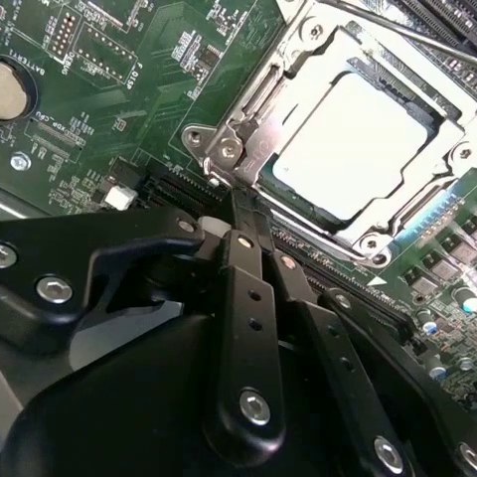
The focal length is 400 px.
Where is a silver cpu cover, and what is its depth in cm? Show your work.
Pixel: (332, 136)
Edges: (285, 222), (416, 48)
Apparent size = √((416 − 285)² + (222 − 48)²) = 218 px
Physical size ≈ 7.4 cm
Depth = focal length × physical size ÷ apparent size = 400 × 7.4 ÷ 218 = 13.6 cm
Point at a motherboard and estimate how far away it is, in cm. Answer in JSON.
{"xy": [384, 151], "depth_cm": 13.7}
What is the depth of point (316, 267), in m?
0.169
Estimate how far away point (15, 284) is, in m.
0.068
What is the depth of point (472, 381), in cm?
20.6
